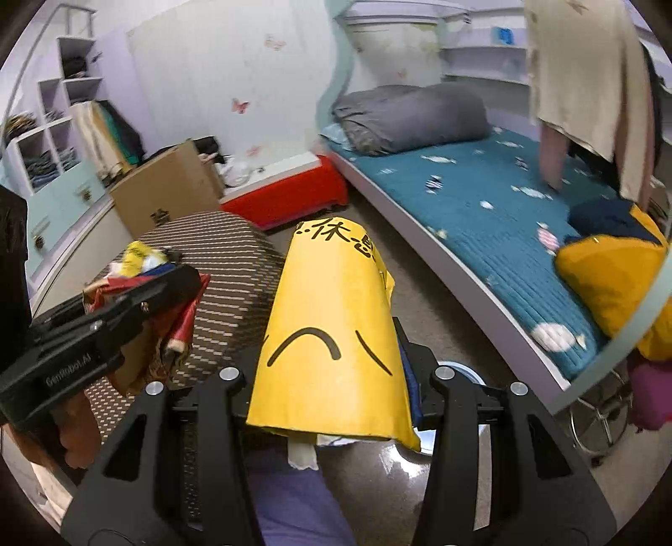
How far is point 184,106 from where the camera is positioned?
1.298 metres

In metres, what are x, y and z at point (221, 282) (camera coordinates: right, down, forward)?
(-0.150, 0.030, 0.311)

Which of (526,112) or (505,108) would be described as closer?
(526,112)

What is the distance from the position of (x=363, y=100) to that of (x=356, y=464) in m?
1.818

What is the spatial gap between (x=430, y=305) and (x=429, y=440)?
0.586m

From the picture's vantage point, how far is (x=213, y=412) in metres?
0.058

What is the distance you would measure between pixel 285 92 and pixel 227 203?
34.01 inches

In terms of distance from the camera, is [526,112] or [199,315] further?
[526,112]

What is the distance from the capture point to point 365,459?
634 mm

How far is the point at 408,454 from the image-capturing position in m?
0.616

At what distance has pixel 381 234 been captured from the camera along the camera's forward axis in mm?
1474

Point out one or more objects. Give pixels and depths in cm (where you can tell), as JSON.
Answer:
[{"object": "blue bin", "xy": [465, 374]}, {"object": "yellow paper package", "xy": [336, 332], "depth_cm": 7.4}]

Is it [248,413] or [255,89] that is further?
[255,89]

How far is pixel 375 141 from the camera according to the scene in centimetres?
120.7

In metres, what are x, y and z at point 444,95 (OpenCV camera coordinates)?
(0.620, -0.945, 1.191)

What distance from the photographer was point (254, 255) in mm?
339

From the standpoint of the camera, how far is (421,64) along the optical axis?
154.6 cm

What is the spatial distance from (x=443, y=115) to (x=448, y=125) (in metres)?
0.064
